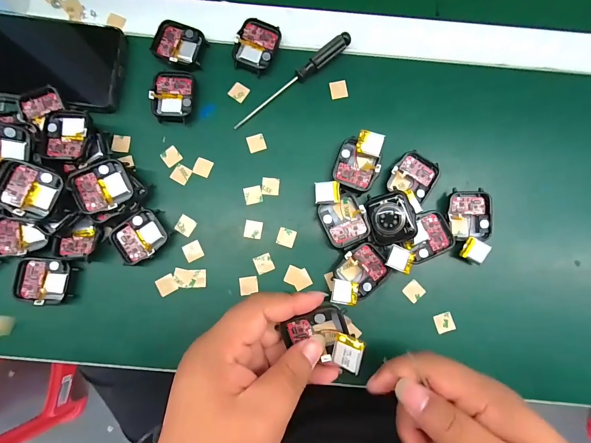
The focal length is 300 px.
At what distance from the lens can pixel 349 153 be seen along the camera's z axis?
267mm

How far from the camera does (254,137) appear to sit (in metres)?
0.277

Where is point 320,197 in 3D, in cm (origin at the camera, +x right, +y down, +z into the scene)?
(2.2, -2.0, 25.7)

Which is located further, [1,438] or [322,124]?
[1,438]

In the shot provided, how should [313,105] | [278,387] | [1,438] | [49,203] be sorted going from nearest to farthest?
[278,387], [49,203], [313,105], [1,438]

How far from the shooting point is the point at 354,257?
256mm

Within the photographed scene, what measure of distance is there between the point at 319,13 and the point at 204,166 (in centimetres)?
18.8

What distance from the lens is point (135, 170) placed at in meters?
0.272

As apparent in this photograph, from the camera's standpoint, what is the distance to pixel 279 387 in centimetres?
17.9

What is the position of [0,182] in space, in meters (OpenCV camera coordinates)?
(-0.218, -0.029, 0.224)

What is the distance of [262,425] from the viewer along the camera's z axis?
0.165m

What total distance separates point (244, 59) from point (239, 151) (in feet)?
0.279

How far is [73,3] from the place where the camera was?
0.284 metres

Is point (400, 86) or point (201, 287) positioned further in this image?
point (400, 86)

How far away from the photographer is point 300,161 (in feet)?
0.898

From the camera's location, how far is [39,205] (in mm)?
227

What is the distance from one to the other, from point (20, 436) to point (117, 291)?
828mm

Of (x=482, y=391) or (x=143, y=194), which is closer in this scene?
(x=482, y=391)

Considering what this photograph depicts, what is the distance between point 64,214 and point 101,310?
8.7 cm

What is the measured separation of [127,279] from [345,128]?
0.235 metres

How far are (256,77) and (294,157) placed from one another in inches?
3.29

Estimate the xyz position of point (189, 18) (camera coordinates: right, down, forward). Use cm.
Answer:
(-9.8, -18.9, 28.1)

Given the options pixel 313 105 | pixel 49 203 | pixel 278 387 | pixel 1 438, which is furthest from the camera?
pixel 1 438
